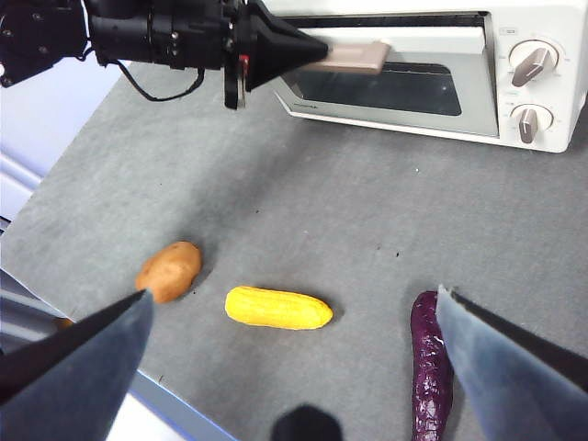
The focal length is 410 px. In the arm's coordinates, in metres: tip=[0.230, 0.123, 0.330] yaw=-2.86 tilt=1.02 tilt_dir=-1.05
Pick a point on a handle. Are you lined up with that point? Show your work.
Handle: pixel (355, 57)
Where the gripper would land if lowered straight down: (419, 430)
Error right in the image ≈ 0.008 m (measured in the arm's xy plane; from this camera angle, the point appears left of the landing spot)
Error up in the image ≈ 0.285 m
Image right, in the arm's axes = (cos(yaw), sin(yaw)) = (cos(-2.86), sin(-2.86)) = (-0.961, -0.278)
Image up, in the arm's axes = (-sin(yaw), cos(yaw)) = (0.278, -0.961)
Move = error right × image right + error up × image up = 0.008 × (-0.961, -0.278) + 0.285 × (0.278, -0.961) = (0.072, -0.276) m
New position = tip + move = (0.230, 0.123) + (0.072, -0.276) = (0.302, -0.153) m
Distance to move = √(0.072² + (-0.276)²) = 0.285 m
Lined up (within 0.02 m)? 0.285 ≥ 0.02, so no
